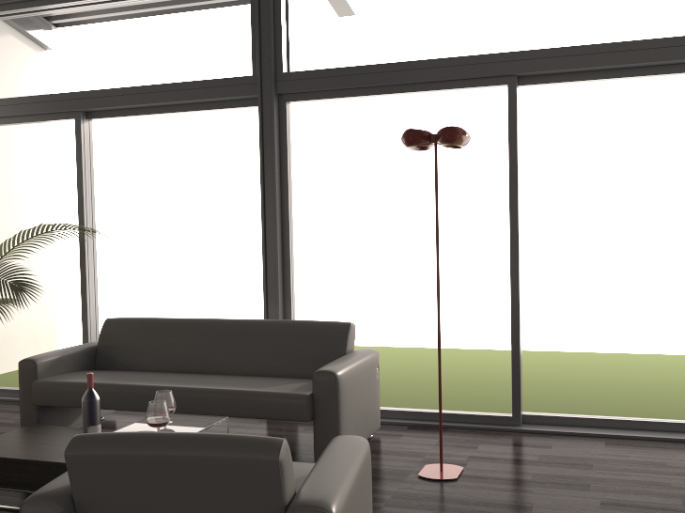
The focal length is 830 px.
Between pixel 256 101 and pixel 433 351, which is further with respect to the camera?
pixel 433 351

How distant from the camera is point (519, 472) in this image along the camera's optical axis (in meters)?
4.37

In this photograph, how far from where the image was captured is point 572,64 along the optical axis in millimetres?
5047

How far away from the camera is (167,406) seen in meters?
3.88

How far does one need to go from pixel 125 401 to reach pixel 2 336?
3.54m

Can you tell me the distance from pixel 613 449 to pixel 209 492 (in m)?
3.12

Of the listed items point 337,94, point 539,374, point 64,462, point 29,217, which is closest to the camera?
point 64,462

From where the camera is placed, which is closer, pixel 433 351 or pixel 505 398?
pixel 505 398

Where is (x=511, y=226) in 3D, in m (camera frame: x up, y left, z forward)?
(0.19, -1.06, 5.25)

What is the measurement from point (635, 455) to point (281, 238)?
2621 mm

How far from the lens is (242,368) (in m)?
5.25

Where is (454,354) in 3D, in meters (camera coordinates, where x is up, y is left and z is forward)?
(-0.98, -1.12, 8.35)

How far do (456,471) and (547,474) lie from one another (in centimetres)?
47

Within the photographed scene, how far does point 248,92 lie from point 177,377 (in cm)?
202

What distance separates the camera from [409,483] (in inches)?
166

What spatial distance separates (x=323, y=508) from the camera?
2281 millimetres

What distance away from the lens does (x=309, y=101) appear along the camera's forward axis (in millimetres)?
5671

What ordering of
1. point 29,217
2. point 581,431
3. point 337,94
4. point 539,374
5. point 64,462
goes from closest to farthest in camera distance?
point 64,462 < point 581,431 < point 337,94 < point 539,374 < point 29,217

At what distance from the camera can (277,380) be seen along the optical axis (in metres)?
4.86

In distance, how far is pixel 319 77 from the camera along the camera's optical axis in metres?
5.56

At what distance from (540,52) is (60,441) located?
3542mm

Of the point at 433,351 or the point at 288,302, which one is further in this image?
the point at 433,351

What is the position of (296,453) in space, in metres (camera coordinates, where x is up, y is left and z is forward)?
(-1.14, 0.27, 4.80)
